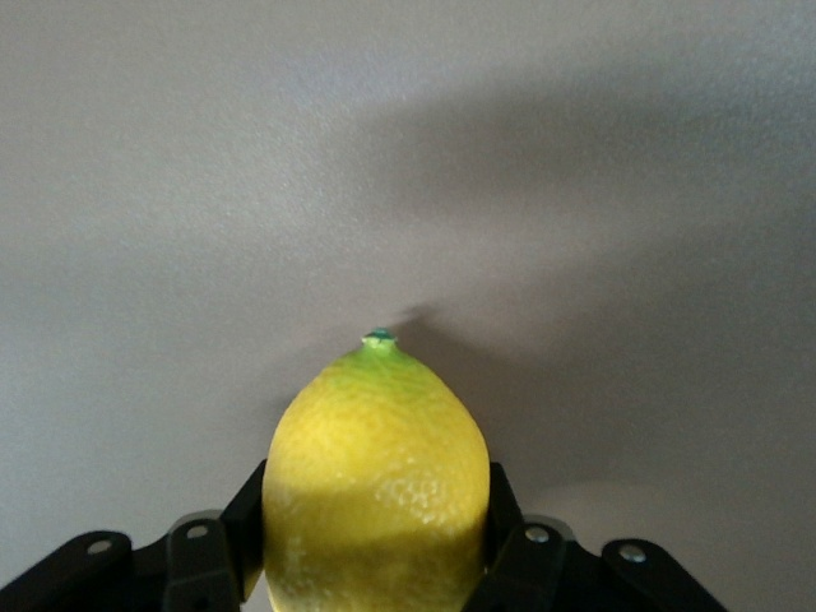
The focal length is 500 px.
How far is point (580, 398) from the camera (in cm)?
15.7
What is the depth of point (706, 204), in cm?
13.6
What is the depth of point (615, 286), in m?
0.145
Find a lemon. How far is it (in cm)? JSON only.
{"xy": [378, 472], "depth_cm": 11.2}
